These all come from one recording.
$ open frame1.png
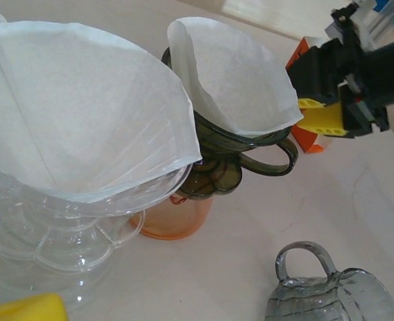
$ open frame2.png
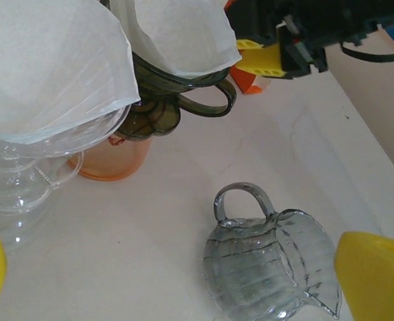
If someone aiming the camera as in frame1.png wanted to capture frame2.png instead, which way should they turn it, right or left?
right
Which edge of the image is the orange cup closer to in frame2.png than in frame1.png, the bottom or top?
top
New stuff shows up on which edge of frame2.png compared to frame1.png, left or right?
right
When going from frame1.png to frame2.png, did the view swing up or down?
down
